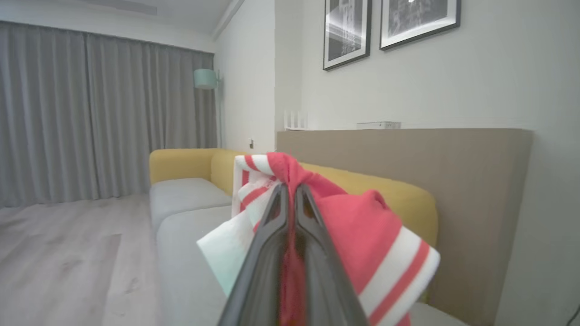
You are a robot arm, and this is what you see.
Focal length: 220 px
Measured point to point, the surface at x=84, y=181 and the surface at x=513, y=110 are 4.04 metres apart.
Between the surface at x=490, y=210 and the surface at x=294, y=91, the distance is 1.69 metres.
When the surface at x=493, y=305 and the surface at x=84, y=181 are compared by distance to the camera, the closer is the surface at x=493, y=305.
The surface at x=294, y=91 lies at roughly 2.01 metres from the camera.
Of the surface at x=513, y=110 and the surface at x=297, y=92, the one sitting further away is the surface at x=297, y=92.
Relative to the camera, the surface at x=490, y=210 sits at a depth of 0.71 metres.
The surface at x=382, y=74 is at a depth of 1.34 metres.
